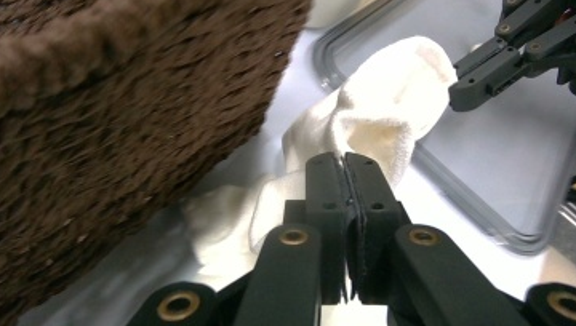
Looking at this photo, what's the depth of the surface at [560, 112]?
1) 28.9 centimeters
2) 49.9 centimeters
Answer: 1)
Looking at this photo, what's the depth of the surface at [536, 15]?
1) 18.6 centimeters
2) 36.1 centimeters
Answer: 1)
Looking at this photo, what's the depth of the surface at [100, 181]?
1) 76.6 centimeters
2) 10.9 centimeters
3) 20.8 centimeters
4) 39.9 centimeters
Answer: 2)
